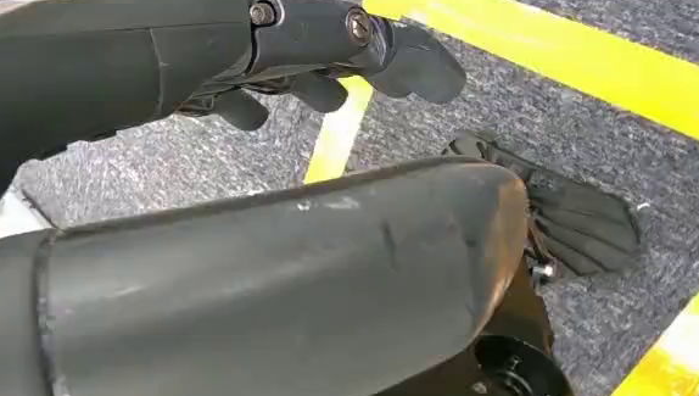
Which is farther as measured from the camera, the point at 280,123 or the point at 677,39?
the point at 280,123

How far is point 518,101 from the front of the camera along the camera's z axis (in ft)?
1.727

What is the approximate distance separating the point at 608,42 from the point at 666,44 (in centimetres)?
4.5

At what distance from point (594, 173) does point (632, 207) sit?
45 mm

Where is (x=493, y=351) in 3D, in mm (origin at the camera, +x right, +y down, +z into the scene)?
(69, 74, 251)

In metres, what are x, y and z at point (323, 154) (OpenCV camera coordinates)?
(-0.034, -0.055, 0.662)

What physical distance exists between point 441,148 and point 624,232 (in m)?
0.196

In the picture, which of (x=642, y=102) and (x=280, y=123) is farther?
(x=280, y=123)

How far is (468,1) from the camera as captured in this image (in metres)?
0.544

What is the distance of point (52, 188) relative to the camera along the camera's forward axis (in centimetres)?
104.6

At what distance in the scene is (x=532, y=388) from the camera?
237mm

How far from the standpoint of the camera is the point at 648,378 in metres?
0.485

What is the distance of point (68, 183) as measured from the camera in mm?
1007

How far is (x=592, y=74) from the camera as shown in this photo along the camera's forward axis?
48.9 cm

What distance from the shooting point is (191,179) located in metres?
0.804

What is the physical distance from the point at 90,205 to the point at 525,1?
0.831 m

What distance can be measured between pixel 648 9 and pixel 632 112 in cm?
8.8

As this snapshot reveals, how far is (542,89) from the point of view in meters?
0.514

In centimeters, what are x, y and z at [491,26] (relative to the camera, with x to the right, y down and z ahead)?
(14.1, -17.1, 53.4)

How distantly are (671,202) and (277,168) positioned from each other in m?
0.450

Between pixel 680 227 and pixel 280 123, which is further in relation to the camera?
pixel 280 123
